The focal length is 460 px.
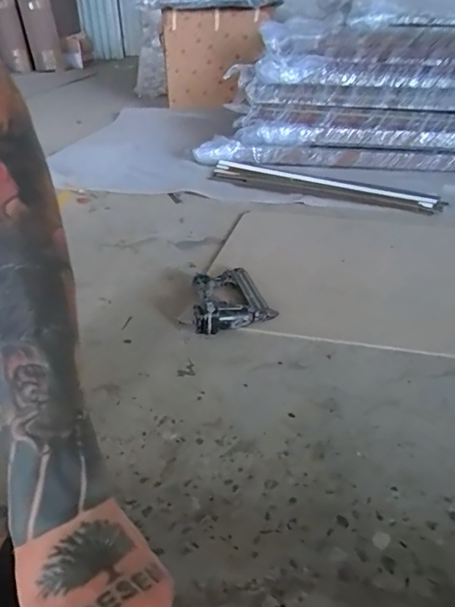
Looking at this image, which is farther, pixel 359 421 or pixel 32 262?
pixel 359 421

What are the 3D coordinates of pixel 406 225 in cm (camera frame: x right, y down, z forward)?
(53.5, -23.3, 136.4)

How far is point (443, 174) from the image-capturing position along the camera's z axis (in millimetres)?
1720

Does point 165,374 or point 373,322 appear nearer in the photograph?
point 165,374

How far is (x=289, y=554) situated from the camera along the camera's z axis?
1.871 ft

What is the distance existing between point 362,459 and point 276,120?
1.409 metres

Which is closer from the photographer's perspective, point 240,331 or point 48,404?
point 48,404

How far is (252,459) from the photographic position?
68.1 centimetres

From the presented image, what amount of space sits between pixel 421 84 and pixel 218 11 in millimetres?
912

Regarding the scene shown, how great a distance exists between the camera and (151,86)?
2671mm

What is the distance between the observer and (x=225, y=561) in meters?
0.569

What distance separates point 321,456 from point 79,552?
49.6 cm

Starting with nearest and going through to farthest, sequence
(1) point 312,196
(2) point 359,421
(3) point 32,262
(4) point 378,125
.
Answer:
(3) point 32,262
(2) point 359,421
(1) point 312,196
(4) point 378,125

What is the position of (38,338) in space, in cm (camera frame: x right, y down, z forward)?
(-11.0, 2.1, 26.7)

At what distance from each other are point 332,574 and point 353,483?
0.133 metres

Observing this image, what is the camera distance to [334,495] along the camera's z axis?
0.632 metres

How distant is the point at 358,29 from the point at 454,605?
5.532 ft

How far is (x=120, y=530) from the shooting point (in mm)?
269

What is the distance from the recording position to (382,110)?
1.755m

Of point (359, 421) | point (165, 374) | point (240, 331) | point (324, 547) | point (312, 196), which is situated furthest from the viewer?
point (312, 196)

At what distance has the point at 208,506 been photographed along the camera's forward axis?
623 millimetres

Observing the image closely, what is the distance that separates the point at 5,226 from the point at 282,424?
58.4 centimetres

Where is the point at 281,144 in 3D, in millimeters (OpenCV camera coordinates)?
(205, -600, 1723)
